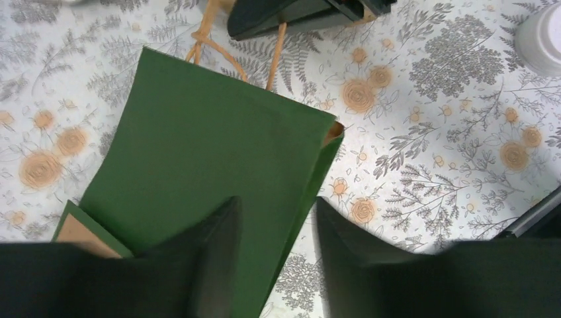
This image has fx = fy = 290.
From the viewpoint of this photo, pixel (x=268, y=14) is 0.166 m away.
In this image, the depth of pixel (x=497, y=183) is roughly 0.358 m.
Measured from the camera, pixel (x=69, y=180) is 0.298 m away.
Of pixel (x=521, y=205) and pixel (x=198, y=241), the shallower in depth is pixel (x=198, y=241).
The range from the camera to pixel (x=339, y=82) is 0.357 m.
Pixel (x=52, y=37) sits 0.323 m from the camera.
The distance of pixel (x=52, y=37) from pixel (x=497, y=183) is about 0.566 m.
